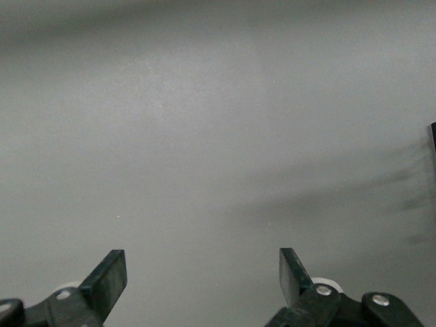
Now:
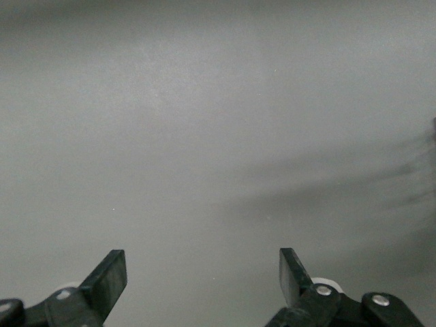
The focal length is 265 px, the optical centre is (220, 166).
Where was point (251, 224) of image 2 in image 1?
[253, 230]
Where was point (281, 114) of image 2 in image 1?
[280, 123]
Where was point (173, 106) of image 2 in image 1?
[176, 116]
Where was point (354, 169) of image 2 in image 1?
[352, 176]
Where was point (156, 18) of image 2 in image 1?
[160, 33]
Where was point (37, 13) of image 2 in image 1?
[47, 30]
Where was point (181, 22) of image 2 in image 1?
[184, 37]
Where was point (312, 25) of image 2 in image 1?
[308, 39]
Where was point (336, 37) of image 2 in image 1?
[331, 49]
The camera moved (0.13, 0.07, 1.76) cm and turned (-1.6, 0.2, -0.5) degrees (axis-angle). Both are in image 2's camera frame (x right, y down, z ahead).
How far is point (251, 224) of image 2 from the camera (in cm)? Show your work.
Same point in image 1: (253, 230)
Lens distortion: small
Without the rotation = (253, 230) rotated by (1.6, -0.2, 0.5) degrees = (251, 222)
Parallax in y = 222 - 224 = -2 px, too small to triangulate
Depth by eye: about 55.3 cm
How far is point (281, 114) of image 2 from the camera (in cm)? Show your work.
Same point in image 1: (280, 123)
Lens distortion: small
Without the rotation = (280, 123) rotated by (1.6, -0.2, 0.5) degrees = (280, 116)
Parallax in y = 116 - 114 = 2 px, too small to triangulate
Depth by eye: about 50.7 cm
